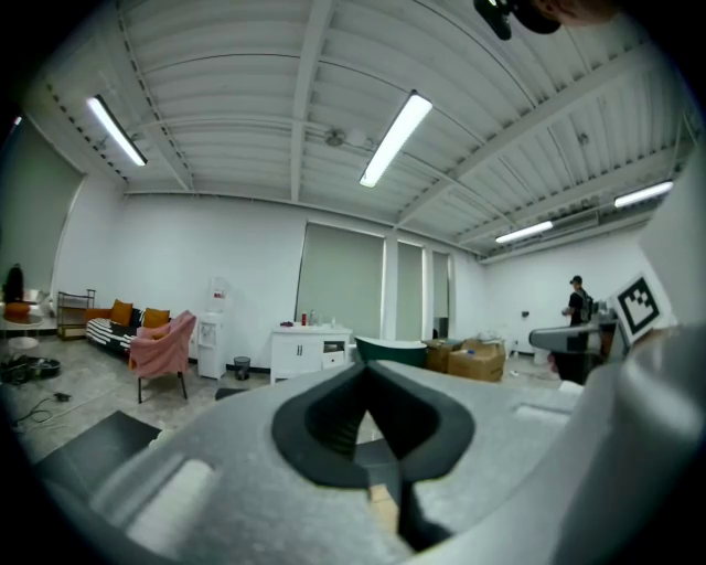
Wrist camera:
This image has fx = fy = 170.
the point at (370, 340) depth estimate:
2.35 m
camera distance difference the point at (500, 289) vs the point at (221, 189):
1.64 m
the point at (487, 321) / the point at (398, 196) distance:
3.96 m
range to the point at (398, 196):
2.45 m
farthest of the point at (487, 321) and the point at (239, 187):
the point at (487, 321)
